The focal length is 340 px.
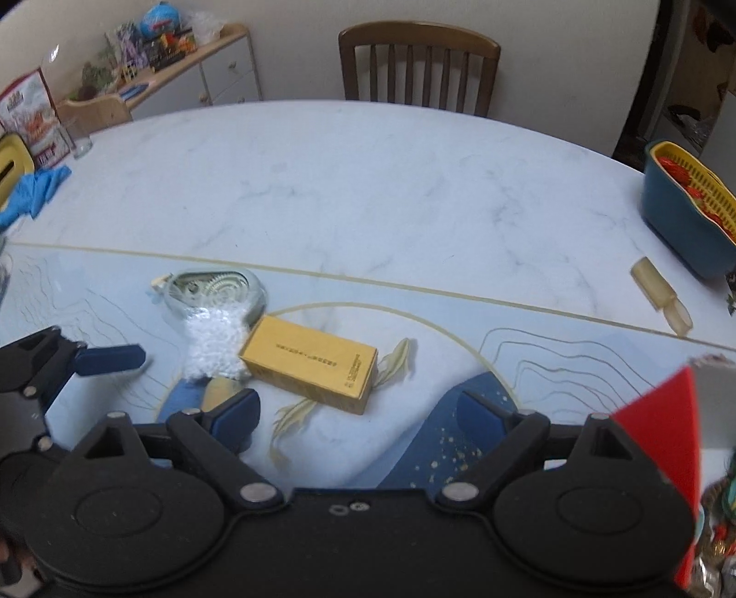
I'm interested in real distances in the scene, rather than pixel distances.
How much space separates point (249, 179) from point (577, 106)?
1113 mm

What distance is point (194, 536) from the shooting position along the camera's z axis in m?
0.041

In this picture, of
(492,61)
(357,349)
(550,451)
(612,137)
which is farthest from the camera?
(612,137)

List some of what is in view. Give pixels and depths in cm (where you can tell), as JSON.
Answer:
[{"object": "yellow box", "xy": [310, 364], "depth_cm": 17.9}, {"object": "cream tube", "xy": [660, 292]}, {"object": "wooden chair", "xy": [427, 77], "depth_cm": 83.8}, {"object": "yellow strainer", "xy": [707, 182]}, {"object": "red box", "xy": [662, 437]}, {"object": "pale green correction-tape dispenser", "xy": [216, 288], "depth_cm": 23.1}]

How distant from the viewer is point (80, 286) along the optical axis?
26.3 cm

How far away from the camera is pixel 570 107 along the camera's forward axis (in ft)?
2.702

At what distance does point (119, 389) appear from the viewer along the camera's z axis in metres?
0.206

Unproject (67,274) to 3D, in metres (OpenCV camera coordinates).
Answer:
(-0.324, -0.043, 0.274)

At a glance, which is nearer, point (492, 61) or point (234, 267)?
point (234, 267)

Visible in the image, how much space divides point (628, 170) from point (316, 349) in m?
0.475

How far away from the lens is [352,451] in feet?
0.605

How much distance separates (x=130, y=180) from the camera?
1.168 feet

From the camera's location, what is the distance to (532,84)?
31.79 inches

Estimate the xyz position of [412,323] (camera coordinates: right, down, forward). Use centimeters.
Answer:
(3.5, 0.6, 22.7)

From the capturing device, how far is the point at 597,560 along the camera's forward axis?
0.032 m

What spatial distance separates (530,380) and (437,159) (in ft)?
0.798

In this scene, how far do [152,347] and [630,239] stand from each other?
45.0cm

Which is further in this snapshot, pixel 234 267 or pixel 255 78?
pixel 255 78
